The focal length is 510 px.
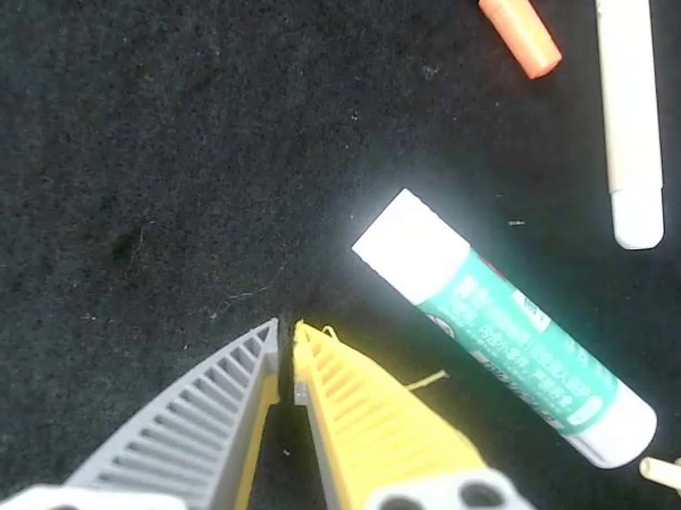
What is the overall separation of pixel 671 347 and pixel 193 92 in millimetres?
146

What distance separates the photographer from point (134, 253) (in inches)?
5.26

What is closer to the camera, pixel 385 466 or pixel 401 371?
pixel 385 466

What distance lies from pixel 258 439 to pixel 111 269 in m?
0.059

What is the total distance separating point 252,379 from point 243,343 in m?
0.012

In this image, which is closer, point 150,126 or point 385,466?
point 385,466

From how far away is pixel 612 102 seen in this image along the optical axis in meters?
0.139

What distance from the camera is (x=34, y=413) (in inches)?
5.10

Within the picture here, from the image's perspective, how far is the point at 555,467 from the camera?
13.7cm

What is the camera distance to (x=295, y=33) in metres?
0.140

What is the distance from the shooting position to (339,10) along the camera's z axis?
5.54 inches

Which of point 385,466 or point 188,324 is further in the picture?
point 188,324

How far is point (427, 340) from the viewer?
13.7 cm

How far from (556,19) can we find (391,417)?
0.118m

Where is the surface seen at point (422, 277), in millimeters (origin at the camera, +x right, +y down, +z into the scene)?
(19, 5, 118)

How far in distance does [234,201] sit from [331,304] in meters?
0.038

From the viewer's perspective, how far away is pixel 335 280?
0.448 feet

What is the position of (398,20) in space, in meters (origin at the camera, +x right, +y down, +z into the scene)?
(0.016, -0.064, 0.141)

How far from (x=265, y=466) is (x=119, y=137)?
0.093 m

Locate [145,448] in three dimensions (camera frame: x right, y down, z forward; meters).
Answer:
(-0.033, 0.033, 0.088)

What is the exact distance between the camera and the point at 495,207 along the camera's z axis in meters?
0.140
